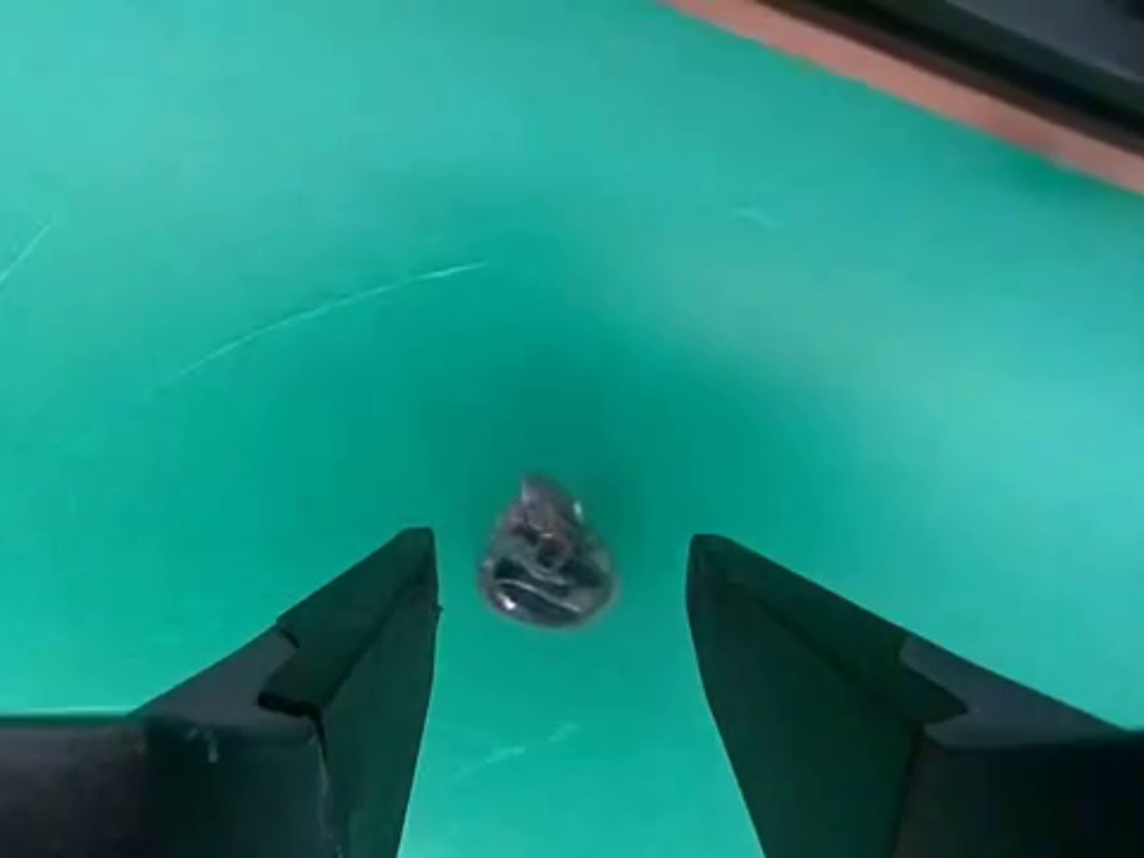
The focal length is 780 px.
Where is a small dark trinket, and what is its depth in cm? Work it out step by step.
Location: (546, 566)
Opposite edges: (494, 531), (615, 591)
Apparent size = √((615 - 494)² + (591 - 531)²) = 135 px
Actual size ≈ 2.3 cm
Distance = focal length · actual size / apparent size = 780 · 2.3 / 135 = 13.3 cm
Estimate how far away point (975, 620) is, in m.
0.13
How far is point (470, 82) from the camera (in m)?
0.12
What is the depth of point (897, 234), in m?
0.12
